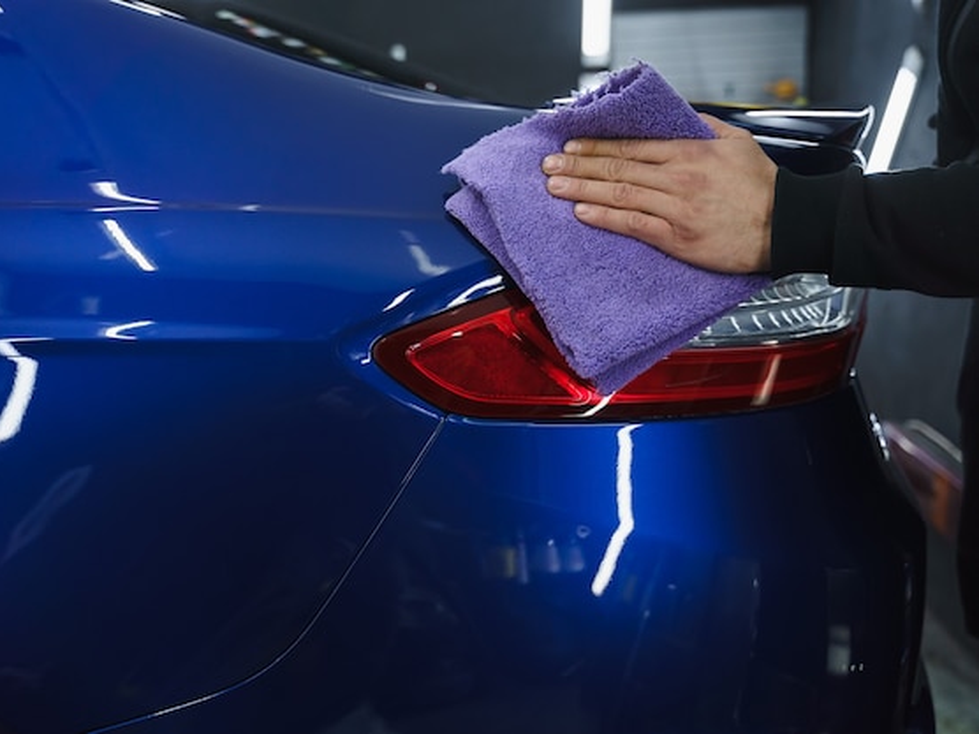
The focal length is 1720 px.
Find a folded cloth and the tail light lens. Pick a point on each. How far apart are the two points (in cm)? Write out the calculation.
Folded cloth: pixel (578, 257), depth ~ 128.0 cm
Tail light lens: pixel (678, 384), depth ~ 129.7 cm
Difference in the image plane ~ 12.2 cm
Depth difference = 129.7 - 128.0 = 1.7 cm
Distance = sqrt(difference in the image plane**2 + depth difference**2) = sqrt(12.2**2 + 1.7**2) = 12.3 cm
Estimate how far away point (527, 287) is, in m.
1.268
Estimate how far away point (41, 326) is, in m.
1.299
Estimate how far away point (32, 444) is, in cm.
129.6
